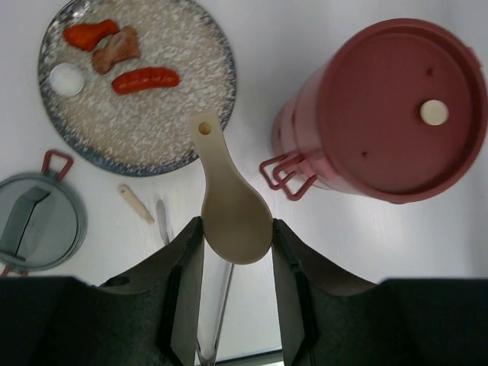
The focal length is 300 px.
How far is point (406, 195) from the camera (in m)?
0.239
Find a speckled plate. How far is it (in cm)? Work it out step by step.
Location: (134, 135)
Opposite edges: (40, 88), (235, 88)
Apparent size = 235 − 40 = 195 px
True size ≈ 27.2 cm
Distance = focal length × true size ÷ apparent size = 300 × 27.2 ÷ 195 = 41.8 cm
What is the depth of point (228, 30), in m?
0.445
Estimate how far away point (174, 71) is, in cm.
43.4
